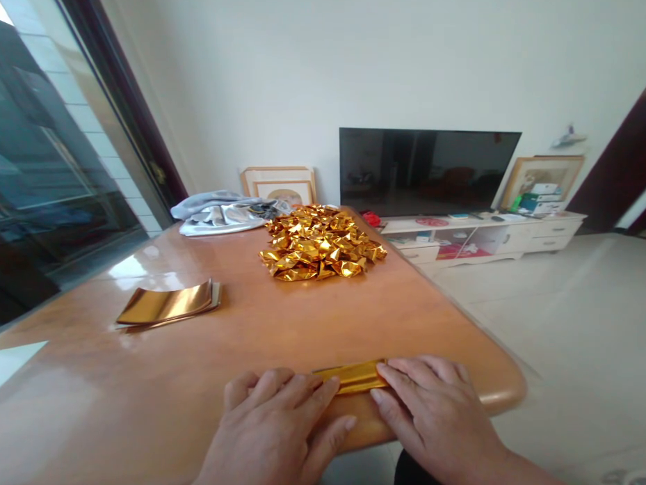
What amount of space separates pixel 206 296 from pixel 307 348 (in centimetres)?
24.2

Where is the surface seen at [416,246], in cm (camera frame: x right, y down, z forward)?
(71.6, 4.1, 160.5)

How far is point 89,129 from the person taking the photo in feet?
3.956

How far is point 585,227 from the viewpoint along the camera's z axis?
6.078ft

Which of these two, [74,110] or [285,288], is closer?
[285,288]

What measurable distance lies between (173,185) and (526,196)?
262.6 cm

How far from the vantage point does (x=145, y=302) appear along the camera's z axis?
1.460ft

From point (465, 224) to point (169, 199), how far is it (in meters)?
1.949

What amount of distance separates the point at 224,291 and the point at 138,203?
4.580 ft

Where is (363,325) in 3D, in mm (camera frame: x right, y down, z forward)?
(72, 190, 373)

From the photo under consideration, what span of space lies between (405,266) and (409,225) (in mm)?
1145

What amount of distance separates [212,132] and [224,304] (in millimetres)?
1642

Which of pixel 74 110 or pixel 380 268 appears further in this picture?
pixel 74 110

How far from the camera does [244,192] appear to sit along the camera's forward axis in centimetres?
167.2

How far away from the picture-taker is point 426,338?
1.089 feet

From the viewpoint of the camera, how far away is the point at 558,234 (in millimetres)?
1778

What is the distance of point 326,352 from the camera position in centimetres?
32.3

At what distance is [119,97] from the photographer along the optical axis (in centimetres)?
111.3

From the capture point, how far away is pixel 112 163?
132.6cm

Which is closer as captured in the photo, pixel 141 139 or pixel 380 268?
pixel 380 268

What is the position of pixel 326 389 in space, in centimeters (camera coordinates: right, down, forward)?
(0.6, 22.3, 24.8)
